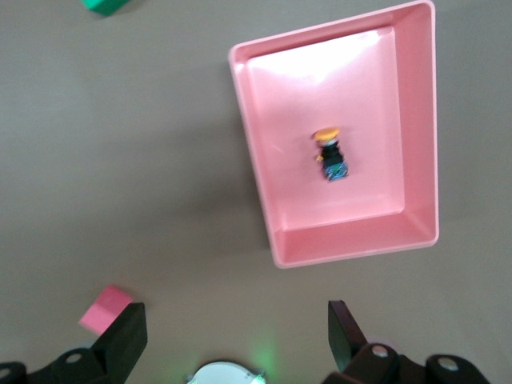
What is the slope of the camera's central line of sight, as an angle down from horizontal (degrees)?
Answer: 69°.
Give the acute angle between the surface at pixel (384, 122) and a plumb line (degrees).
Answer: 89°.
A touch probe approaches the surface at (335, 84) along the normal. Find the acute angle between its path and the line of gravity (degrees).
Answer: 0°.
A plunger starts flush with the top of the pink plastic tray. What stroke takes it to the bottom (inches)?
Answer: 3.3 in.
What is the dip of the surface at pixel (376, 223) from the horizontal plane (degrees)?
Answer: 82°.
